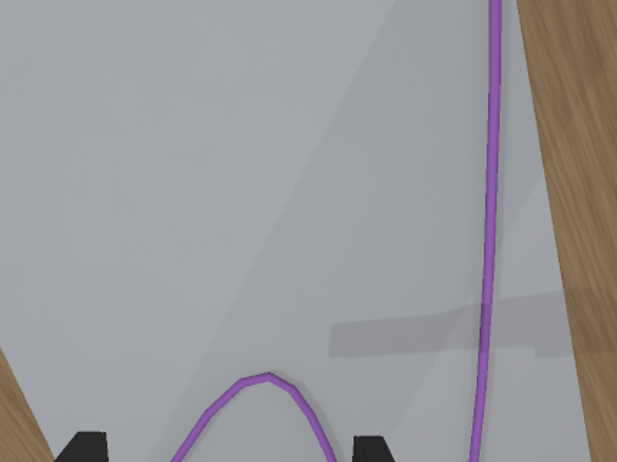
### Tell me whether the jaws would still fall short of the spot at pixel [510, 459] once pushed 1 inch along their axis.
yes

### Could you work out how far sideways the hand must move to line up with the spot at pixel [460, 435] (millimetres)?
84 millimetres right

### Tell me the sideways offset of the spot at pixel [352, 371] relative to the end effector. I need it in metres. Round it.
0.04 metres right

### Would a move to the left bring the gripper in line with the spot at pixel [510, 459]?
no

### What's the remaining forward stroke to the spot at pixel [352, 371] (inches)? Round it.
2 inches

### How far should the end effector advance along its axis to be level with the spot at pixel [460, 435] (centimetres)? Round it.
6 centimetres

